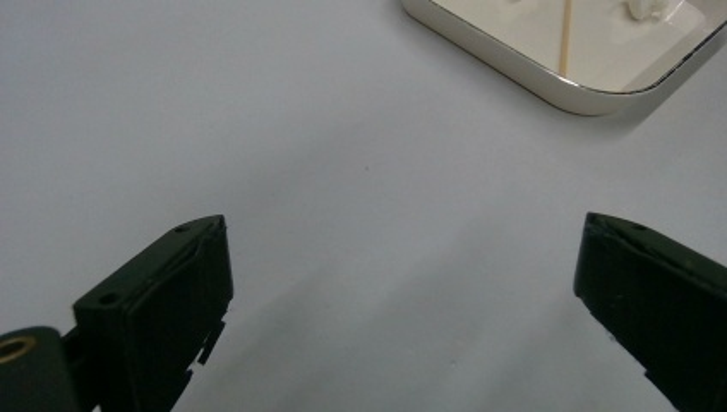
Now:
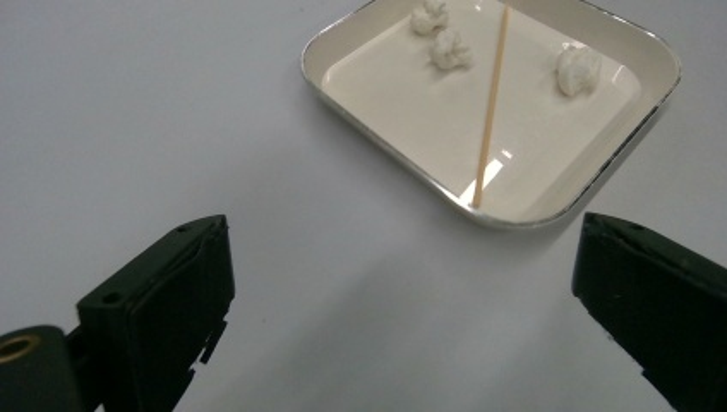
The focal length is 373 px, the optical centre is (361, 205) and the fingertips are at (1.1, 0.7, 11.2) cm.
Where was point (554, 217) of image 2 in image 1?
[642, 90]
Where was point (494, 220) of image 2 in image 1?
[585, 87]
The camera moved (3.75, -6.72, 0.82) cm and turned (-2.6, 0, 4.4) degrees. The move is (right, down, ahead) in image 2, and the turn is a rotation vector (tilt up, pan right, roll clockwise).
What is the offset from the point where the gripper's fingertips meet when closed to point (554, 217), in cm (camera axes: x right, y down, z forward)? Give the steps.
In image 1: (642, 90)
Lens distortion: small
Without the rotation = (642, 90) rotated by (2.6, 0, -4.4) degrees = (636, 49)
Disparity in y = 49 - 217 = -168 px
Pixels from centre = 49 - 205 = -156 px
Depth = (focal length * move down - pixels from centre * move ahead) / disparity = (373 * (-6.72) - (-156) * 0.82) / (-168) = (-2506.56 - (-127.92)) / (-168) = -2378.64 / (-168) = 14.2 cm
Right of the camera = (x - centre x) * depth / focal length = (554 - 361) * 14.2 / 373 = 7.3 cm
Down from the camera = (y - centre y) * depth / focal length = (217 - 205) * 14.2 / 373 = 0.5 cm
From the fingertips = (right, down, depth) - fingertips = (7.3, 0.5, 14.2) - (1.1, 0.7, 11.2) = (6.2, -0.2, 3.0) cm
Is that point where the fingertips would close? no
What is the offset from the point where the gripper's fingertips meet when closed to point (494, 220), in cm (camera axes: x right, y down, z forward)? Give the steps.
In image 1: (585, 87)
Lens distortion: small
Without the rotation = (585, 87) rotated by (2.6, 0, -4.4) degrees = (578, 51)
Disparity in y = 51 - 220 = -169 px
Pixels from centre = 51 - 205 = -154 px
Depth = (focal length * move down - pixels from centre * move ahead) / disparity = (373 * (-6.72) - (-154) * 0.82) / (-169) = (-2506.56 - (-126.28)) / (-169) = -2380.28 / (-169) = 14.1 cm
Right of the camera = (x - centre x) * depth / focal length = (494 - 361) * 14.1 / 373 = 5.0 cm
Down from the camera = (y - centre y) * depth / focal length = (220 - 205) * 14.1 / 373 = 0.6 cm
From the fingertips = (right, down, depth) - fingertips = (5.0, 0.6, 14.1) - (1.1, 0.7, 11.2) = (3.9, -0.1, 2.9) cm
Is that point where the fingertips would close? no
